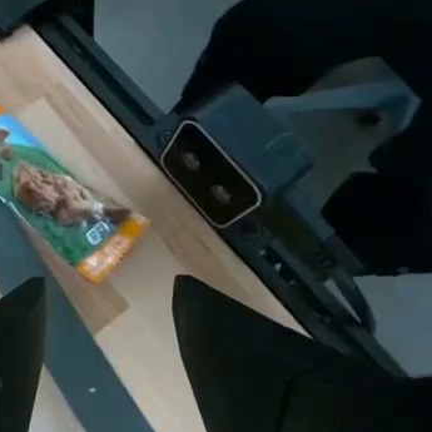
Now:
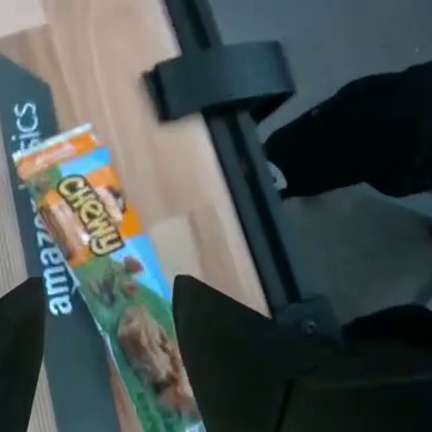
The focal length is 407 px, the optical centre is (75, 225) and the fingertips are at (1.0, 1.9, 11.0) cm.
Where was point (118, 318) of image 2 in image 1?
[11, 183]
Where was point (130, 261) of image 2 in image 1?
out of view
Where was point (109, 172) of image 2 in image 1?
out of view
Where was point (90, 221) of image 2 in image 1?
out of view
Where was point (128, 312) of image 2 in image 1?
[14, 173]
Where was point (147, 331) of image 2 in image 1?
[31, 177]
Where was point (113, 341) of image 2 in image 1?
[15, 202]
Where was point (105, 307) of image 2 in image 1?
out of view
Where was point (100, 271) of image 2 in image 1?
out of view
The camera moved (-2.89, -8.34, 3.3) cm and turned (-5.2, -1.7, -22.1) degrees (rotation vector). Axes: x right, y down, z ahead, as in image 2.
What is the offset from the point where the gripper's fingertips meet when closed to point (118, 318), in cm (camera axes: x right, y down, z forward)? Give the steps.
Match in image 1: (11, 183)
Lens distortion: small
With the camera's turn undone = (11, 183) rotated by (5.2, 1.7, 22.1) degrees = (50, 127)
Parallax in y = 127 - 318 = -191 px
Pixels from centre = 127 - 225 = -98 px
Depth = (focal length * move down - pixels from centre * move ahead) / parallax = (407 * (-8.34) - (-98) * 3.3) / (-191) = (-3394.38 - (-323.4)) / (-191) = -3070.98 / (-191) = 16.1 cm
Right of the camera = (x - centre x) * depth / focal length = (118 - 75) * 16.1 / 407 = 1.7 cm
Down from the camera = (y - centre y) * depth / focal length = (318 - 225) * 16.1 / 407 = 3.7 cm
Offset = (right, down, depth) - fingertips = (1.7, 3.7, 16.1) - (1.0, 1.9, 11.0) = (0.7, 1.8, 5.1) cm
Between the fingers? no
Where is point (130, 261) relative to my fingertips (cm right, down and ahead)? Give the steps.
Match in image 1: out of view, so can't triangulate
Estimated depth ~ 15.3 cm
Right of the camera = (x - centre x) * depth / focal length = (130 - 75) * 15.3 / 407 = 2.1 cm
Down from the camera = (y - centre y) * depth / focal length = (261 - 225) * 15.3 / 407 = 1.4 cm
Offset = (right, down, depth) - fingertips = (2.1, 1.4, 15.3) - (1.0, 1.9, 11.0) = (1.1, -0.5, 4.3) cm
Between the fingers? no
